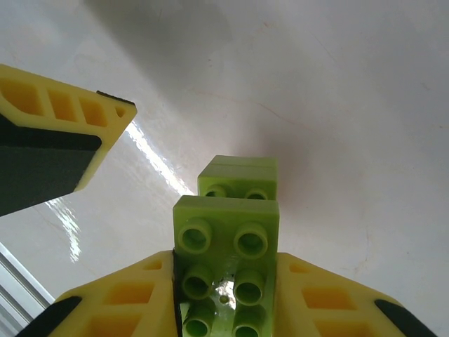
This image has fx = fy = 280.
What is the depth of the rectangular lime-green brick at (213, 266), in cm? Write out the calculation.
Physical size ≈ 2.9 cm
Opposite edges: (176, 266), (275, 266)
Size in the image = 275 − 176 = 99 px
Distance from the camera = focal length × physical size / size in the image = 280 × 2.9 / 99 = 8.2 cm
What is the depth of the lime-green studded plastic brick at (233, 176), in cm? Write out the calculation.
Physical size ≈ 3.2 cm
Opposite edges: (199, 175), (276, 179)
Size in the image = √((276 − 199)² + (179 − 175)²) = 77 px
Distance from the camera = focal length × physical size / size in the image = 280 × 3.2 / 77 = 11.6 cm
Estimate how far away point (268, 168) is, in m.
0.123
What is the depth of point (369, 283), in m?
0.191
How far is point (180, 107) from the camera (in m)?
0.180
